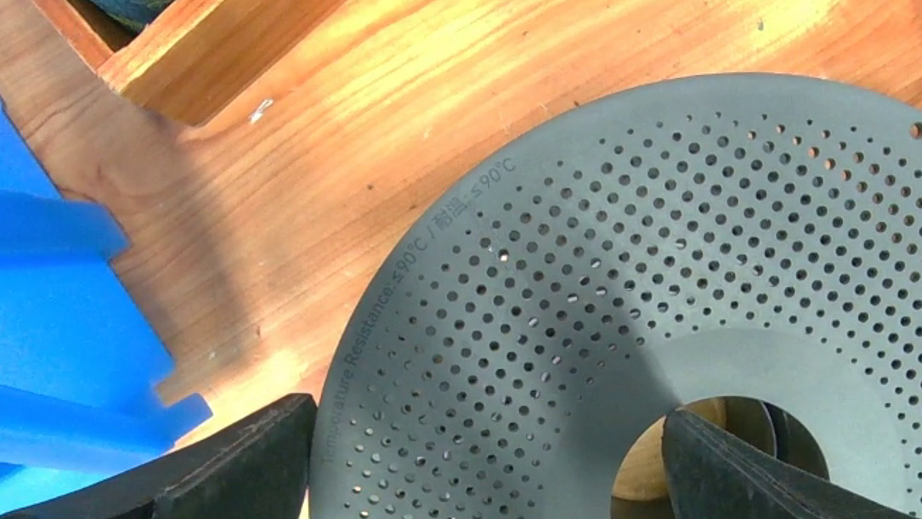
Q1. With a tolerance of 3 centimetres, is the gripper pointed at the dark grey perforated spool? Answer yes or no.
A1. No

Q2. I need the distance from the fingertips to the blue plastic bin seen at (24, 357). [centimeters]
A2. Approximately 10.9 centimetres

Q3. What's the forward offset of the dark grey perforated spool from the fingertips along the tool axis, in centimeters?
A3. Approximately 2.1 centimetres

